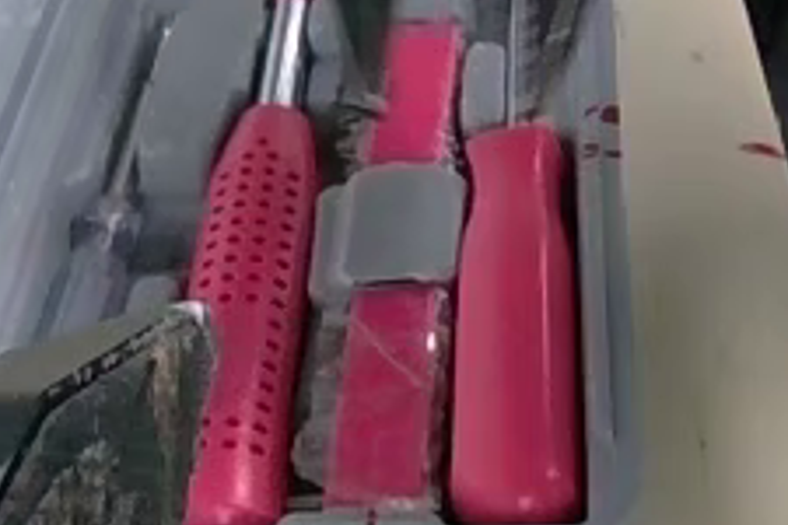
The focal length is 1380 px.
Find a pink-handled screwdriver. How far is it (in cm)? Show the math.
Position in the image: (253, 243)
Endpoints: (197, 246), (305, 256)
Size in the image = sqrt((305 - 197)^2 + (256 - 246)^2) = 108 px
Actual size: about 1.9 cm
Distance = focal length * actual size / size in the image = 1380 * 1.9 / 108 = 24.3 cm
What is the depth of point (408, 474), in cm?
21.9
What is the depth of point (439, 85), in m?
0.283
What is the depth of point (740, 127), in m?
0.301
